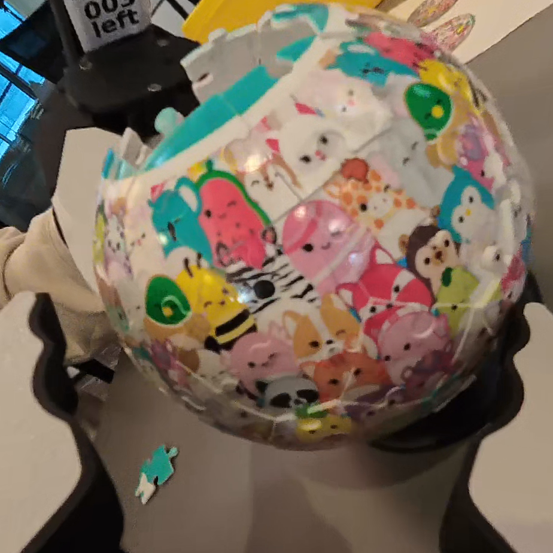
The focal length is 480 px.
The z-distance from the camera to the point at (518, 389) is 9 centimetres.
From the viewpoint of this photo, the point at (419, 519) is 15 centimetres away.
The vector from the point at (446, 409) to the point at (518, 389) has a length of 7 centimetres.
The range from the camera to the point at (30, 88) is 515 centimetres.
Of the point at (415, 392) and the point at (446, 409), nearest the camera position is the point at (415, 392).
